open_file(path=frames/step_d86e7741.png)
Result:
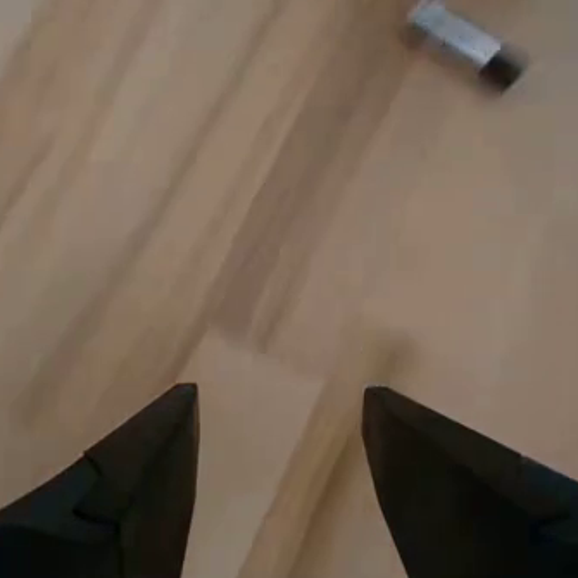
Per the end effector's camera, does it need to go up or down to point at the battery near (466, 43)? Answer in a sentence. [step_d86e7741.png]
The gripper, to aim squarely at the battery near (466, 43), must move in the image up.

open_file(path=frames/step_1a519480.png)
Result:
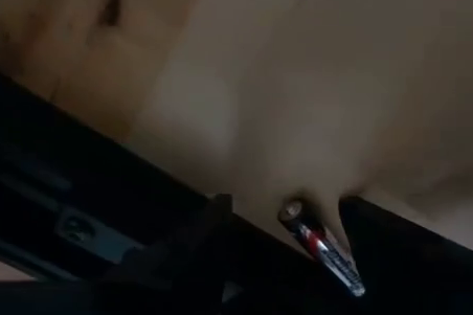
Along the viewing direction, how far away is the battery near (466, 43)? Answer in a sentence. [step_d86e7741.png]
The camera sees the battery near (466, 43) at a depth of 0.193 m.

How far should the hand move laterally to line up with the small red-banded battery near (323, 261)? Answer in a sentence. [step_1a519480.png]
The lateral shift required before the jaws line up with the small red-banded battery near (323, 261) is 0.012 m to the right.

